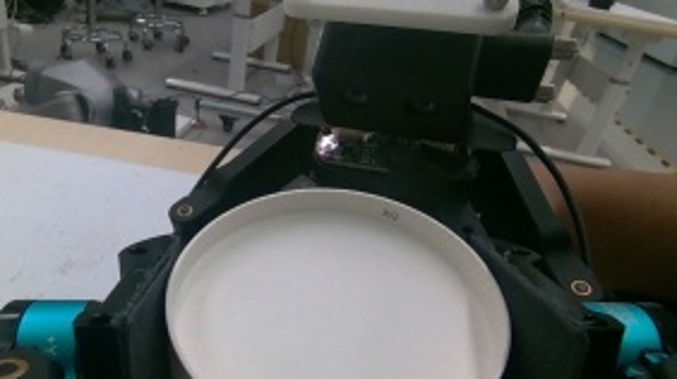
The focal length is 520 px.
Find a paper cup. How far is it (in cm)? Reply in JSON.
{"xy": [337, 322], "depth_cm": 8.7}
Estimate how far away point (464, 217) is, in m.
0.149
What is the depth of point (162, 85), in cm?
268.9
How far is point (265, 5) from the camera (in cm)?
296.6
